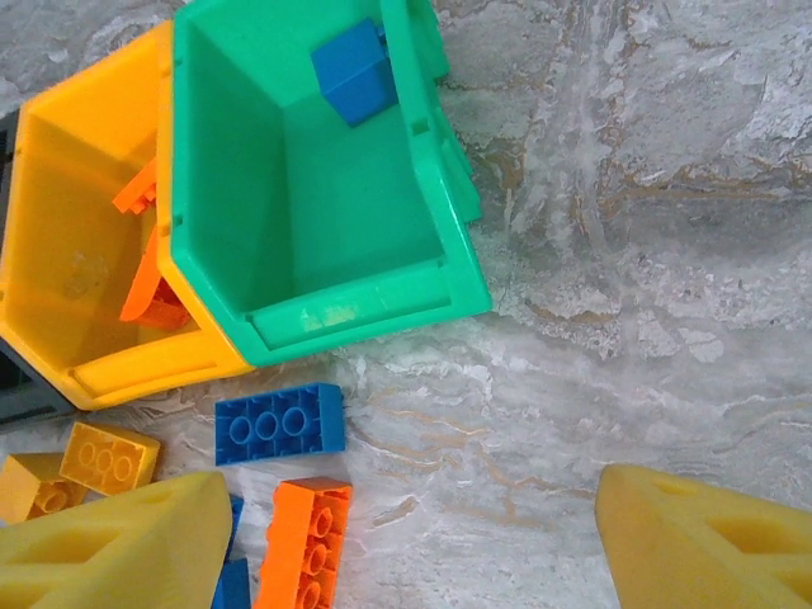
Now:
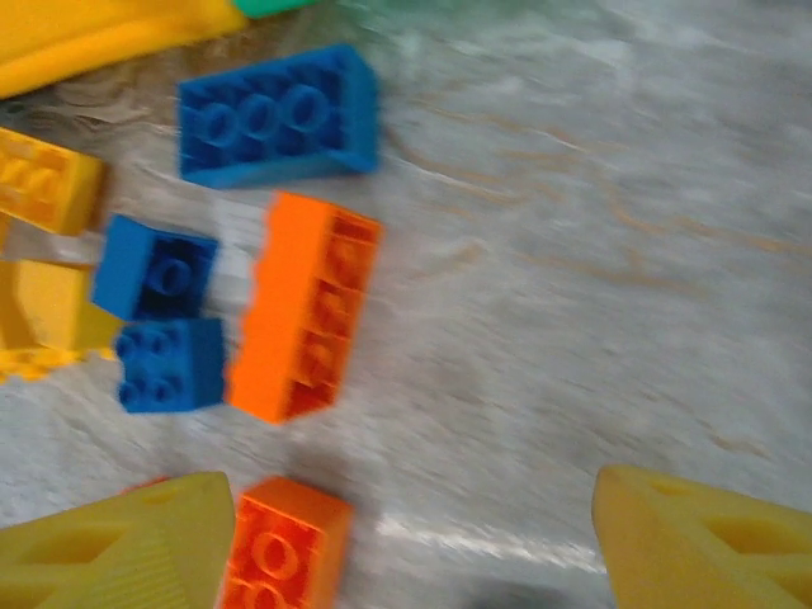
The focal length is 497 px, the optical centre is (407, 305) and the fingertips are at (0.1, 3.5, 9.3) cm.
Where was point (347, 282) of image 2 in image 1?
[331, 530]
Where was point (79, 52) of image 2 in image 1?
[153, 387]
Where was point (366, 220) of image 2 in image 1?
[340, 484]
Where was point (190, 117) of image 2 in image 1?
[221, 422]
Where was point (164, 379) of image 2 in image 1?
out of view
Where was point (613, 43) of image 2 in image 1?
[477, 366]
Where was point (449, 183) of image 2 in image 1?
[392, 456]
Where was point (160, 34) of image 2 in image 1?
[204, 376]
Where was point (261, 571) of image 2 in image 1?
out of view
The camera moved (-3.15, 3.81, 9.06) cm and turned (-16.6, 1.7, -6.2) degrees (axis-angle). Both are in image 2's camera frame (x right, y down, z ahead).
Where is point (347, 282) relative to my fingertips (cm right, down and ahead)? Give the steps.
Same point in image 1: (331, 530)
Lens distortion: small
Without the rotation = (331, 530) rotated by (16.6, -1.7, 6.2) degrees = (308, 364)
Shift in y = 364 − 282 = 82 px
Pixels from centre = 364 − 305 = 59 px
Depth = (focal length × move down − pixels from centre × move ahead) / shift = (497 × 3.81 − 59 × 9.06) / 82 = (1893.57 − 534.54) / 82 = 1359.03 / 82 = 16.6 cm
Right of the camera = (x − centre x) × depth / focal length = (347 − 407) × 16.6 / 497 = -2.0 cm
Down from the camera = (y − centre y) × depth / focal length = (282 − 305) × 16.6 / 497 = -0.8 cm
From the fingertips = (right, down, depth) − fingertips = (-2.0, -0.8, 16.6) − (0.1, 3.5, 9.3) = (-2.1, -4.3, 7.3) cm
Between the fingers? no
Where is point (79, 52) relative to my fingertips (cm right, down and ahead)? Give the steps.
Same point in image 1: (153, 387)
Lens distortion: small
Without the rotation = (153, 387) rotated by (16.6, -1.7, 6.2) degrees = (134, 213)
Shift in y = 213 − 52 = 161 px
Pixels from centre = 213 − 305 = -92 px
Depth = (focal length × move down − pixels from centre × move ahead) / shift = (497 × 3.81 − (-92) × 9.06) / 161 = (1893.57 − (-833.52)) / 161 = 2727.09 / 161 = 16.9 cm
Right of the camera ≈ -11.3 cm
Down from the camera ≈ -8.7 cm
From the fingertips = (right, down, depth) − fingertips = (-11.3, -8.7, 16.9) − (0.1, 3.5, 9.3) = (-11.4, -12.2, 7.6) cm
Between the fingers? no
